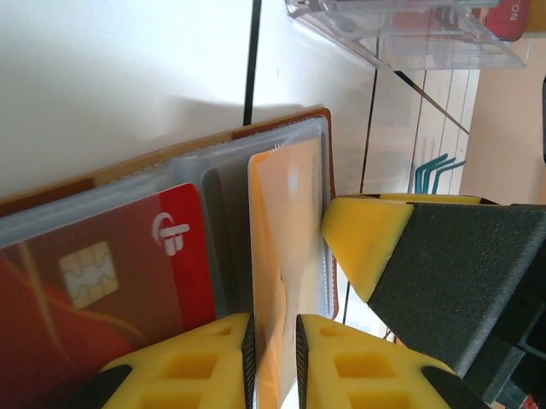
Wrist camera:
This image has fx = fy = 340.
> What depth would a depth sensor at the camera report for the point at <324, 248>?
14.4 centimetres.
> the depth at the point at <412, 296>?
10.4 centimetres.
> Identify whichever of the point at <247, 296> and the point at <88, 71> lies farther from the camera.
The point at <247, 296>.
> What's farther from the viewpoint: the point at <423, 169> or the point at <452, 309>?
The point at <423, 169>.
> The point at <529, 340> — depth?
10.0 centimetres.
